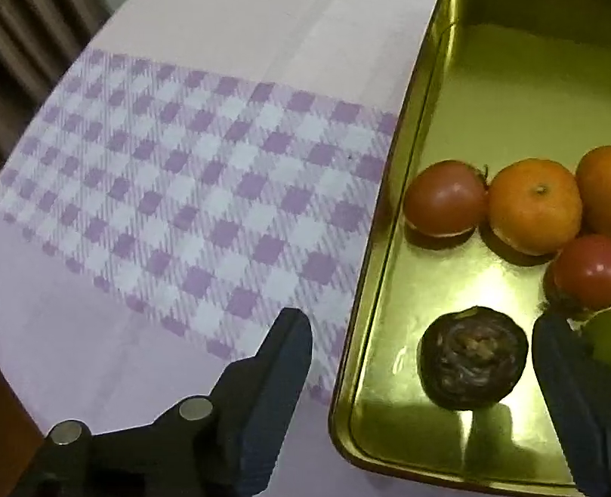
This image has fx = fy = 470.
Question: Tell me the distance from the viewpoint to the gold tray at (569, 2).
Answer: ~188 millimetres

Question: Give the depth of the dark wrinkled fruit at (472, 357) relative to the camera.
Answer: ~146 millimetres

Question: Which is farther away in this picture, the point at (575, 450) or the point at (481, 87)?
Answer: the point at (481, 87)

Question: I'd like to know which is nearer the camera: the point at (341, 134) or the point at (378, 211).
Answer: the point at (378, 211)

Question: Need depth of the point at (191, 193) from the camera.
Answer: ~228 millimetres

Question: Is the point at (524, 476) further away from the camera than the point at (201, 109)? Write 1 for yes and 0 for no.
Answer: 0

